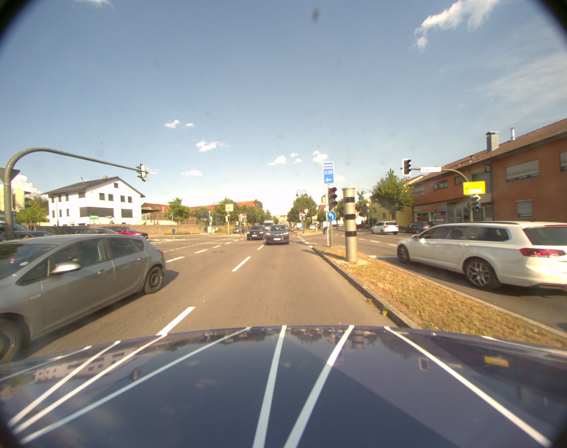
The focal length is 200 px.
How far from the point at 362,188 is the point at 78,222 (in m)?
54.1

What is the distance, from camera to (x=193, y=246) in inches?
660

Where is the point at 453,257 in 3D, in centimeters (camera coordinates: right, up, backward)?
(416, -76, -490)

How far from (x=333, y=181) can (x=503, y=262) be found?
836 centimetres

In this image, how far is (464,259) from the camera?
15.0 ft

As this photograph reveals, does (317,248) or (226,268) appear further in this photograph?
(317,248)

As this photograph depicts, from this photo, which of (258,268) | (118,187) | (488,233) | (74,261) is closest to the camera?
(74,261)

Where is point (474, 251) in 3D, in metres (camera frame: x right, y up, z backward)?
(4.22, -0.56, -4.43)

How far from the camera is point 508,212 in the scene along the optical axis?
17443 millimetres

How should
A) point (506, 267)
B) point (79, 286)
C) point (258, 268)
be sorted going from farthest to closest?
point (258, 268)
point (506, 267)
point (79, 286)

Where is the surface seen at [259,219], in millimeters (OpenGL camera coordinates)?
(-8878, 2453, -70278)

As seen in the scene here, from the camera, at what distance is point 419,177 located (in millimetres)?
33984

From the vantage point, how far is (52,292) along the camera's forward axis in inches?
107

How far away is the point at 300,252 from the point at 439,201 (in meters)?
23.3

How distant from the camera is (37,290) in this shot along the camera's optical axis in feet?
8.43

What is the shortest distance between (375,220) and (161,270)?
45.7m

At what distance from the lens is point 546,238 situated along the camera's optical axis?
3.64m

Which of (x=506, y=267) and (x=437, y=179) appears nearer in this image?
(x=506, y=267)

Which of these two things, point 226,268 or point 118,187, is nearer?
point 226,268

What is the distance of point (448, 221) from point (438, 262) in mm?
24661

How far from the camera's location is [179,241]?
21.7 meters

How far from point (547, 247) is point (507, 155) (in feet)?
66.3

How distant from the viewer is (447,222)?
24225mm
